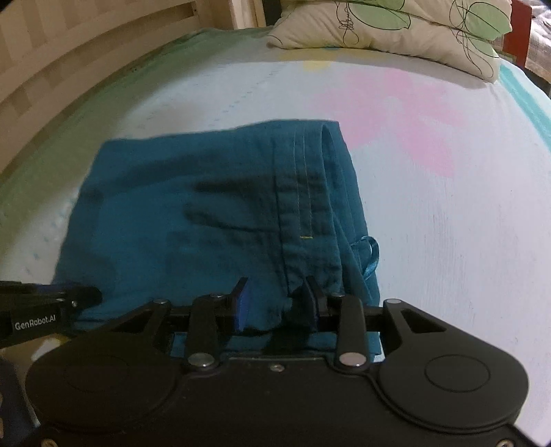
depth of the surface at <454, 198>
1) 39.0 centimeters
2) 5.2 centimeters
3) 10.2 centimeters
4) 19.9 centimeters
4
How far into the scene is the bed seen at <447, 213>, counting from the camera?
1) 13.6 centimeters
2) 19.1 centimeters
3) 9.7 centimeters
2
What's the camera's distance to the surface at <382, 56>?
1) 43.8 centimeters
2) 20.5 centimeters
1
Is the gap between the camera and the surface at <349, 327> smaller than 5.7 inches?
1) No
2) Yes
2
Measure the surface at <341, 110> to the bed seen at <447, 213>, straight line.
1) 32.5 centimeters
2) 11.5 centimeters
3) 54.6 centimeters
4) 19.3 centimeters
4
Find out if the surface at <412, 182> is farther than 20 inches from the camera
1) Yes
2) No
2
